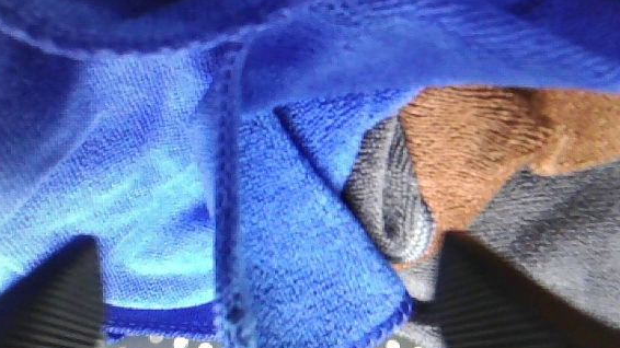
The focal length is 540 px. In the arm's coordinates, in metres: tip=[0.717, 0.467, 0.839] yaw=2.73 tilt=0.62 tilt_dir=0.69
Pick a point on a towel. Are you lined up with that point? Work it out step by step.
Towel: at (138, 166)
Spot straight below the gripper: (267, 272)
Gap right in the image ≈ -0.048 m
Gap up in the image ≈ -0.018 m, ignoring height (the point only appears above the landing spot because of the viewpoint)
Image right, in the arm's axes = (cos(yaw), sin(yaw)) = (cos(2.73), sin(2.73)) = (-0.916, 0.400)
Image up, in the arm's axes = (-sin(yaw), cos(yaw)) = (-0.400, -0.916)
Move = gap right × image right + gap up × image up = -0.048 × (-0.916, 0.400) + (-0.018) × (-0.400, -0.916) = (0.051, -0.003) m
Target = tip + move = (0.717, 0.467) + (0.051, -0.003) = (0.768, 0.464) m
Distance to move = √(0.051² + (-0.003)²) = 0.051 m
Lined up (within 0.02 m)? 0.051 ≥ 0.02, so no
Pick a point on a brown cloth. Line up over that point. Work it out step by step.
Brown cloth: at (511, 138)
Spot straight below the gripper: (267, 272)
Gap right in the image ≈ 0.045 m
Gap up in the image ≈ 0.013 m
Image right, in the arm's axes = (cos(yaw), sin(yaw)) = (cos(2.73), sin(2.73)) = (-0.916, 0.400)
Image up, in the arm's axes = (-sin(yaw), cos(yaw)) = (-0.400, -0.916)
Move = gap right × image right + gap up × image up = 0.045 × (-0.916, 0.400) + 0.013 × (-0.400, -0.916) = (-0.046, 0.006) m
Target = tip + move = (0.717, 0.467) + (-0.046, 0.006) = (0.671, 0.473) m
Distance to move = √((-0.046)² + 0.006²) = 0.046 m
Lined up already (within 0.02 m)? 0.046 ≥ 0.02, so no
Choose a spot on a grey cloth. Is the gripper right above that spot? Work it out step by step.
Grey cloth: at (390, 186)
Spot straight below the gripper: (267, 272)
Gap right in the image ≈ 0.023 m
Gap up in the image ≈ -0.013 m, ignoring height (the point only appears above the landing spot because of the viewpoint)
Image right, in the arm's axes = (cos(yaw), sin(yaw)) = (cos(2.73), sin(2.73)) = (-0.916, 0.400)
Image up, in the arm's axes = (-sin(yaw), cos(yaw)) = (-0.400, -0.916)
Move = gap right × image right + gap up × image up = 0.023 × (-0.916, 0.400) + (-0.013) × (-0.400, -0.916) = (-0.016, 0.021) m
Target = tip + move = (0.717, 0.467) + (-0.016, 0.021) = (0.701, 0.488) m
Distance to move = √((-0.016)² + 0.021²) = 0.026 m
Lined up (within 0.02 m)? 0.026 ≥ 0.02, so no
